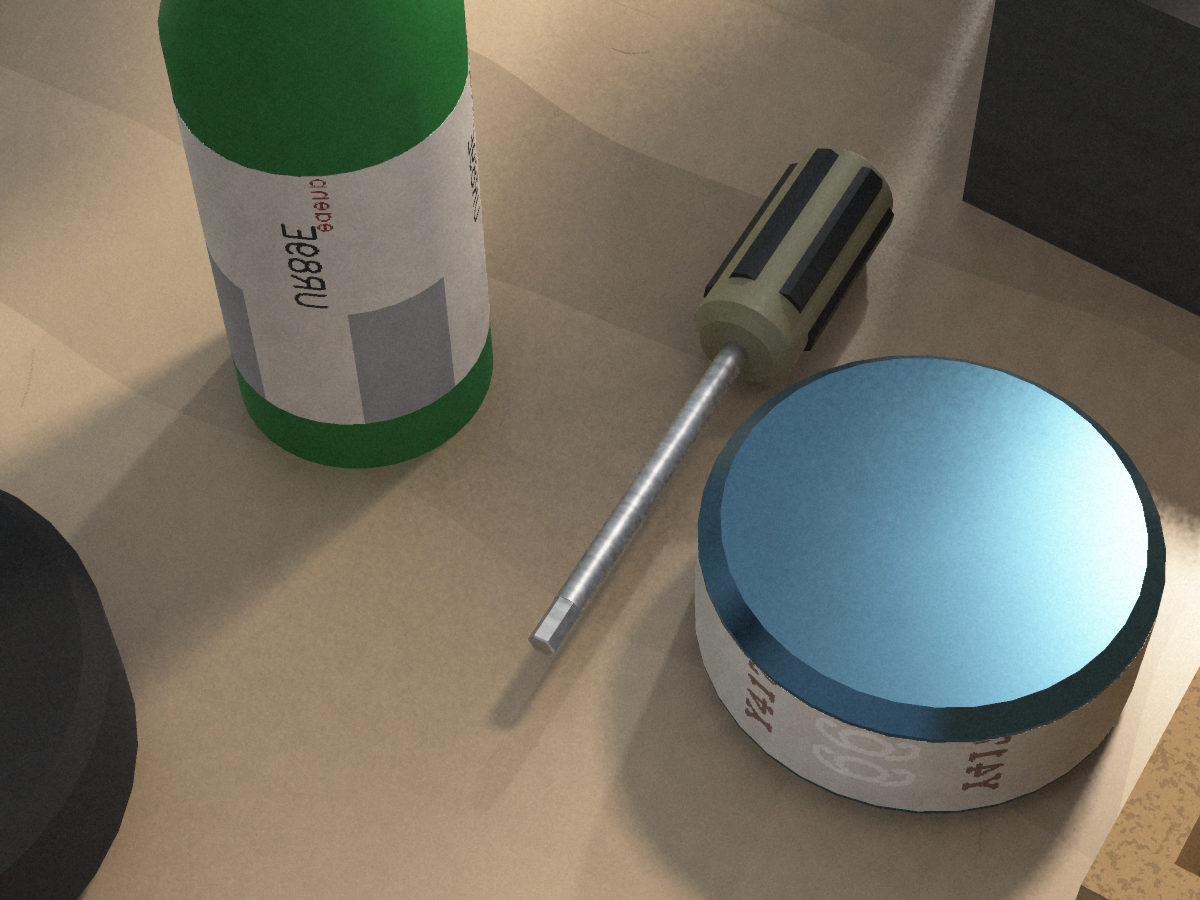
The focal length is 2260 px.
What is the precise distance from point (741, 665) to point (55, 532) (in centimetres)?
12.8

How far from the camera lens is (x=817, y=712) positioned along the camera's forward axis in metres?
0.39

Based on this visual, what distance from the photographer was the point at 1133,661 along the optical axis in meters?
0.40

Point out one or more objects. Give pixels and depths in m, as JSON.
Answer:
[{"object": "can", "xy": [925, 582], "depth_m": 0.401}]

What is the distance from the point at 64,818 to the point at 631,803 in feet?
0.33

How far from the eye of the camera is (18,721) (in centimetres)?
38.6

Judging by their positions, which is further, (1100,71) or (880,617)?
(1100,71)

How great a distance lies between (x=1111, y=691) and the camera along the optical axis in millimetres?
397

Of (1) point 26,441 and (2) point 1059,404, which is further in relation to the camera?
(1) point 26,441

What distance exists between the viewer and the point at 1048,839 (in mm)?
409

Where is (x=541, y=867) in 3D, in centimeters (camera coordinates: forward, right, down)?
(40.7, -1.1, 7.5)

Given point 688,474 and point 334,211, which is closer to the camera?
point 334,211

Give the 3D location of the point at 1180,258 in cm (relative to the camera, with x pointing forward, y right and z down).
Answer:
(47.4, 12.2, -4.0)

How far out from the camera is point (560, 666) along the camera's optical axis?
43.2 centimetres

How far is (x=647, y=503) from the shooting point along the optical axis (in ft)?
1.44

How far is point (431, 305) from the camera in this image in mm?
430

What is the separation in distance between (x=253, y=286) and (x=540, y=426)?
0.07 meters

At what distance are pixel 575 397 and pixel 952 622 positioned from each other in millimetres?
109
